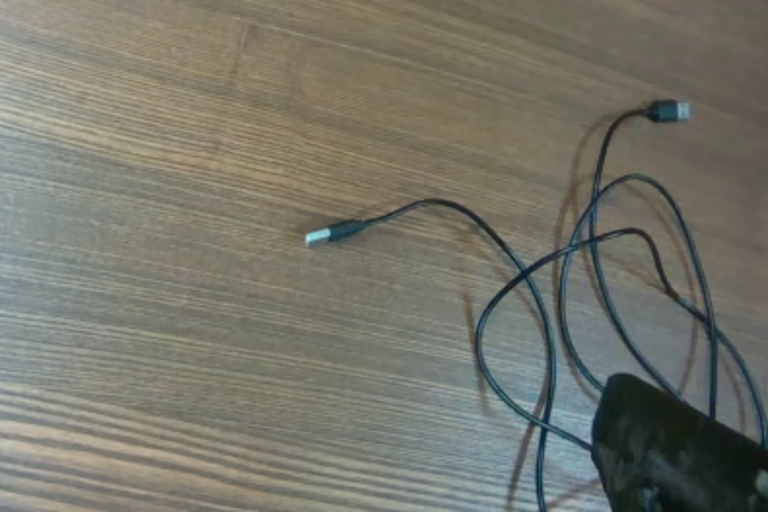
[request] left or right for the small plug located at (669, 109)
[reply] Right
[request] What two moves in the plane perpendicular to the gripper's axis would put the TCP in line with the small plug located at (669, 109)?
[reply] 10.3in right, 3.1in down
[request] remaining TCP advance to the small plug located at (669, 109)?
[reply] 13.7in
